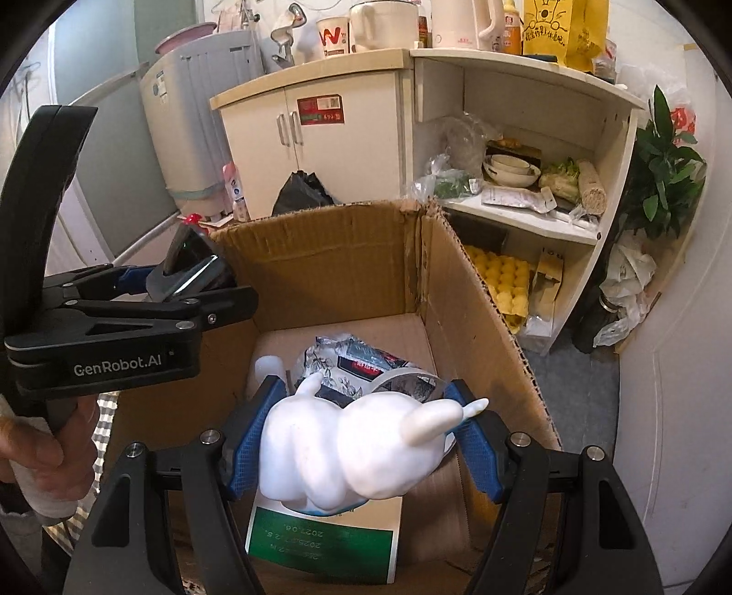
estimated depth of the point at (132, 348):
0.068 m
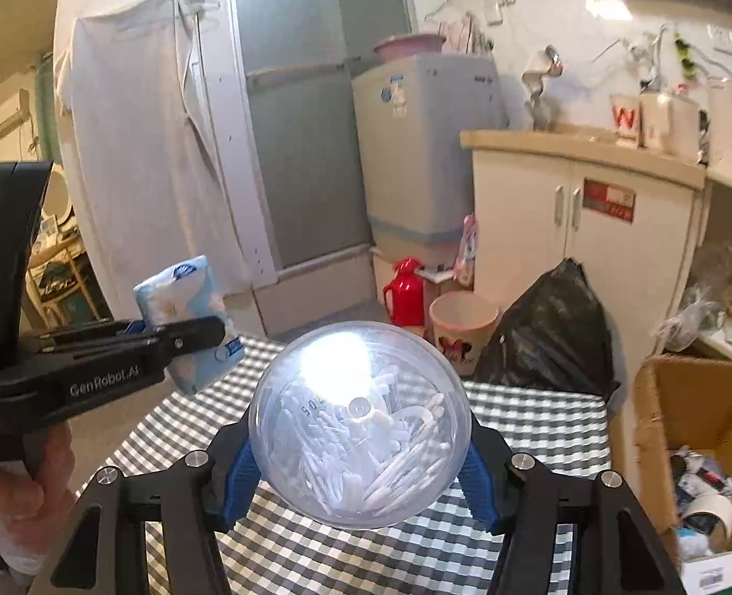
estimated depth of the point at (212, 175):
1.056 m
